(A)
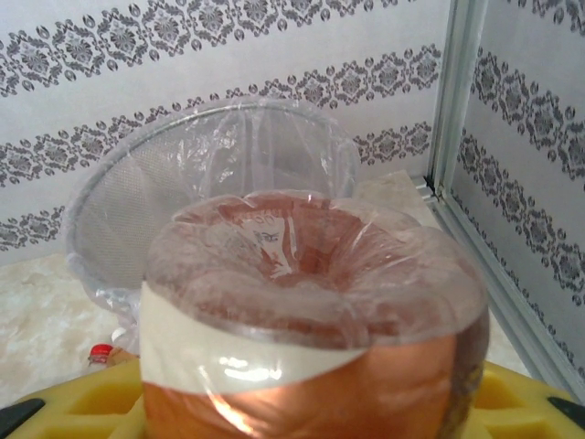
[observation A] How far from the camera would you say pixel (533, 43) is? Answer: about 0.405 metres
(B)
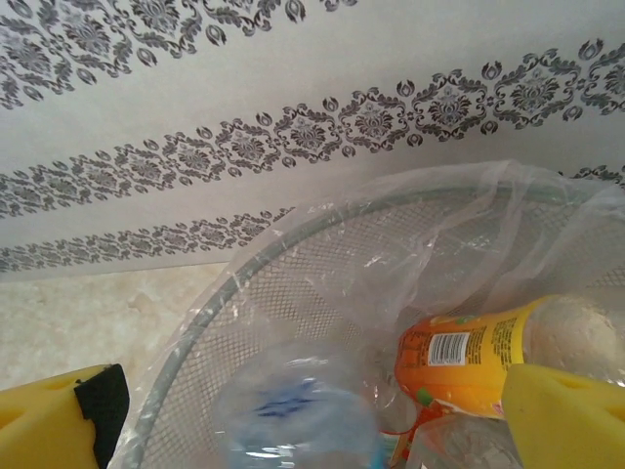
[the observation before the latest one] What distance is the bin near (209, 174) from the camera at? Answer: about 0.450 metres
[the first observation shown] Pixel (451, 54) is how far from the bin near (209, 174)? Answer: about 0.400 metres
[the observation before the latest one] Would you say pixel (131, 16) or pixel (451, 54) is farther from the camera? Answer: pixel (451, 54)
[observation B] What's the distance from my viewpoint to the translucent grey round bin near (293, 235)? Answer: about 0.193 metres
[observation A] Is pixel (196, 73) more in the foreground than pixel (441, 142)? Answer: yes
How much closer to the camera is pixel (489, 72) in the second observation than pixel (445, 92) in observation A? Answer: 0.307 metres
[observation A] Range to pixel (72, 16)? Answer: about 0.443 metres
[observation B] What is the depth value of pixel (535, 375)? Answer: about 0.083 metres
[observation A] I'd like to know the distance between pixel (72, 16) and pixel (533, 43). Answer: about 0.552 metres
